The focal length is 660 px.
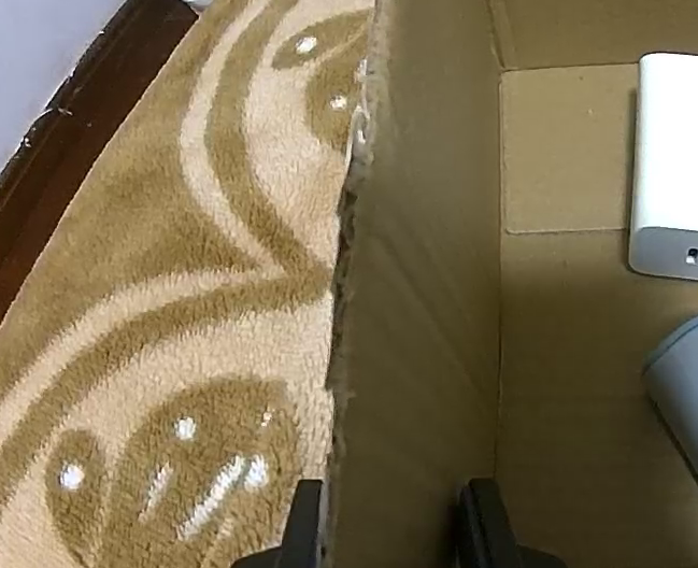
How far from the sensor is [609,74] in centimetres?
20.9

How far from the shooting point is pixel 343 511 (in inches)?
2.94

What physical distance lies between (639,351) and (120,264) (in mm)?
211

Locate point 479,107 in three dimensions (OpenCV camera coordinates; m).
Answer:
(0.034, -0.048, 0.173)

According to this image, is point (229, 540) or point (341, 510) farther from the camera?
point (229, 540)

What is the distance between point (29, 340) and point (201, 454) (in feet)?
0.382

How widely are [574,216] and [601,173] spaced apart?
18 millimetres

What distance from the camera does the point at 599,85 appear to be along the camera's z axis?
0.682 ft

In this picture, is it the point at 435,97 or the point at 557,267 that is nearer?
the point at 435,97

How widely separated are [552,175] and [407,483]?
13.3 cm

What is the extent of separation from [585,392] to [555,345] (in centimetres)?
1.6

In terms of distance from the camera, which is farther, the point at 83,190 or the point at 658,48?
the point at 83,190

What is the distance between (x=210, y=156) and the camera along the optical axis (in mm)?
288

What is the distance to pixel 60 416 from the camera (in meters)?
0.250

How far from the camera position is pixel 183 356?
0.793 ft

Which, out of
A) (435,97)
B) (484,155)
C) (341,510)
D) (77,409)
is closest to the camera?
(341,510)

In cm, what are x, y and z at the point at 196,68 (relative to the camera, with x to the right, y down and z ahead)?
(-8.1, -11.4, 33.2)

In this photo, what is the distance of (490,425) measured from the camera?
16.1cm

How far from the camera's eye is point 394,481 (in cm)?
9.2

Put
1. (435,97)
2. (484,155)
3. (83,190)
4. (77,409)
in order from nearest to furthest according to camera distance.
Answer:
(435,97) → (484,155) → (77,409) → (83,190)

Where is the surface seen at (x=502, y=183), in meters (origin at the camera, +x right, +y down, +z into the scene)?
(0.048, -0.032, 0.203)

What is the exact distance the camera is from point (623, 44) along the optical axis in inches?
7.88

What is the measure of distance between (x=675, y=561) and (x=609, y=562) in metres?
0.017
